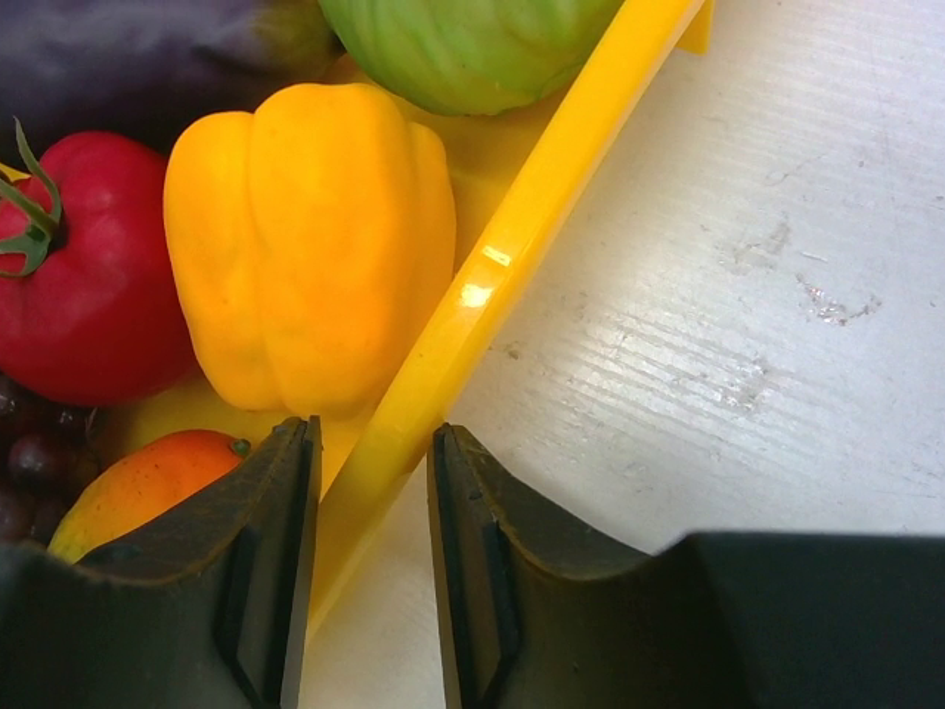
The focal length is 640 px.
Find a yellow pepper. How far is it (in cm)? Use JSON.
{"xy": [310, 207], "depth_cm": 14.0}
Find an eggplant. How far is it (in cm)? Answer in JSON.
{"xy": [123, 67], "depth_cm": 18.4}
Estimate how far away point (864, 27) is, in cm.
16.8
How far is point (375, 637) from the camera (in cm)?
19.6
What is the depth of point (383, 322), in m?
0.146
